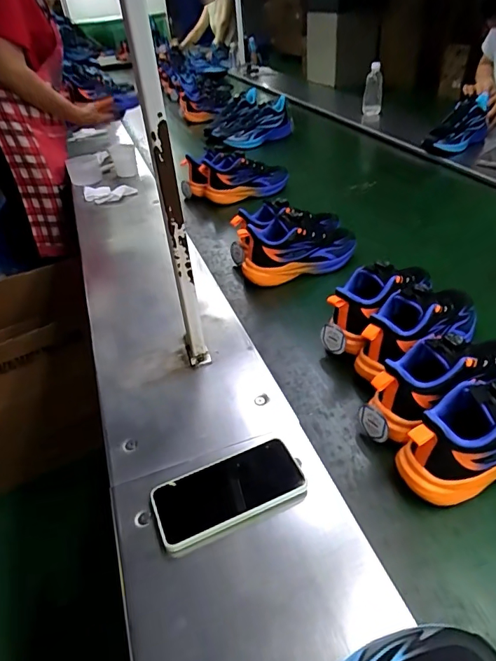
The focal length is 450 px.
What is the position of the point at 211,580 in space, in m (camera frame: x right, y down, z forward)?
(-0.036, 0.241, 0.435)

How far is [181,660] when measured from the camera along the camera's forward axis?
0.379 metres

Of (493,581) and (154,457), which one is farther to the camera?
(154,457)

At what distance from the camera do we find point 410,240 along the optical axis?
108.9 cm

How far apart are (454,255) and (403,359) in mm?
628

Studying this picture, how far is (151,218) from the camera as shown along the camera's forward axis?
1071mm

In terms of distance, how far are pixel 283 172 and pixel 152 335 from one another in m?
0.704

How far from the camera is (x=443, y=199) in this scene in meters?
1.139

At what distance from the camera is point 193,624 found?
1.321 ft

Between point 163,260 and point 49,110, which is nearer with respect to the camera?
point 163,260

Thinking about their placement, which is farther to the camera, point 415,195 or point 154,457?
point 415,195

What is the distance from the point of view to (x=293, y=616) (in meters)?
0.402

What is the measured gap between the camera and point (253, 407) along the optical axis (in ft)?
1.966

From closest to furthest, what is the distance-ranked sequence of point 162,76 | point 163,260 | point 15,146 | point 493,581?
point 493,581 < point 163,260 < point 15,146 < point 162,76

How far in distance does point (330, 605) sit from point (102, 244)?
33.01 inches

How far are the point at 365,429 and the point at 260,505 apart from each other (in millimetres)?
182

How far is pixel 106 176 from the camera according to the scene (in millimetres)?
1437

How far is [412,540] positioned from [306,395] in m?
0.224

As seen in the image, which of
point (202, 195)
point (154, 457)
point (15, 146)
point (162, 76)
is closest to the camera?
point (154, 457)

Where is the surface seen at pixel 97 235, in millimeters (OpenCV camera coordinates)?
(-342, -216, 1026)

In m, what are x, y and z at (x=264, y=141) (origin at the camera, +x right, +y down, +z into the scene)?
(0.057, -0.661, 1.571)

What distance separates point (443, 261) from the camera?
3.512ft

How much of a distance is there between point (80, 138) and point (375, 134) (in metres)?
1.126
